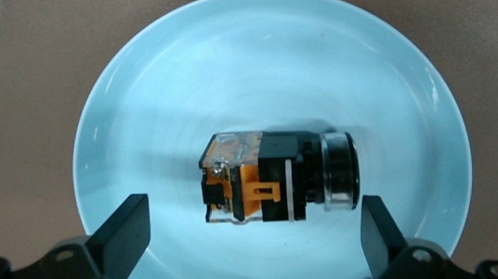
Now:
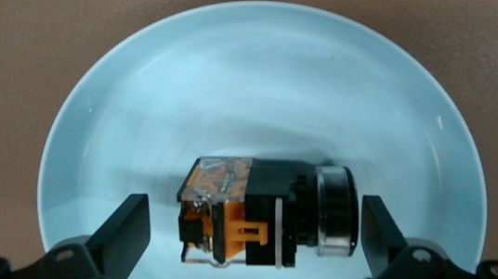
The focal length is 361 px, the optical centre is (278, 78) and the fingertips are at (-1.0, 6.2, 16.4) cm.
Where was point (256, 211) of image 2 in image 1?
[269, 173]
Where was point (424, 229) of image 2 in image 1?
[418, 185]
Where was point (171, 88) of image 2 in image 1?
[182, 74]
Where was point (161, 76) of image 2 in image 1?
[172, 64]
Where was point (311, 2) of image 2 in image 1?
out of view
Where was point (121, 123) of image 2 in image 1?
[139, 111]
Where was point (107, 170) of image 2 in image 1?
[130, 153]
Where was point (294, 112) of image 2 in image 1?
[297, 87]
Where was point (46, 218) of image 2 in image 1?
[82, 202]
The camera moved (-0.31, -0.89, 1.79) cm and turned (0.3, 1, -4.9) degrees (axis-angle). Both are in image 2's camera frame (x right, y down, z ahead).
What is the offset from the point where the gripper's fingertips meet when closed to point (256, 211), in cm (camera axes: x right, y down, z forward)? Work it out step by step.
In image 1: (269, 173)
Lens distortion: small
Corrected for the turn = (269, 173) rotated by (-0.3, -1, 4.9) degrees = (255, 174)
Disparity in y = 174 - 211 = -37 px
Pixels from centre = 174 - 78 = 96 px
Depth = (focal length * move down - pixels from centre * move ahead) / disparity = (361 * (-0.89) - 96 * 1.79) / (-37) = (-321.29 - 171.84) / (-37) = -493.13 / (-37) = 13.3 cm
Right of the camera = (x - centre x) * depth / focal length = (256 - 278) * 13.3 / 361 = -0.8 cm
Down from the camera = (y - centre y) * depth / focal length = (211 - 78) * 13.3 / 361 = 4.9 cm
Offset = (right, down, depth) - fingertips = (-0.8, 4.9, 13.3) - (-1.0, 6.2, 16.4) = (0.2, -1.3, -3.1) cm
Would closing now pinch that exact spot? maybe
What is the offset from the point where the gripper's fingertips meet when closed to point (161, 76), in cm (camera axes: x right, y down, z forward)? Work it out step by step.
In image 1: (172, 64)
Lens distortion: small
Corrected for the turn = (172, 64) rotated by (-0.3, -1, 4.9) degrees = (167, 57)
Disparity in y = 57 - 76 = -19 px
Pixels from centre = 57 - 78 = -21 px
Depth = (focal length * move down - pixels from centre * move ahead) / disparity = (361 * (-0.89) - (-21) * 1.79) / (-19) = (-321.29 - (-37.59)) / (-19) = -283.7 / (-19) = 14.9 cm
Right of the camera = (x - centre x) * depth / focal length = (161 - 278) * 14.9 / 361 = -4.8 cm
Down from the camera = (y - centre y) * depth / focal length = (76 - 78) * 14.9 / 361 = -0.1 cm
Offset = (right, down, depth) - fingertips = (-4.8, -0.1, 14.9) - (-1.0, 6.2, 16.4) = (-3.8, -6.3, -1.5) cm
Would closing now pinch that exact spot? no
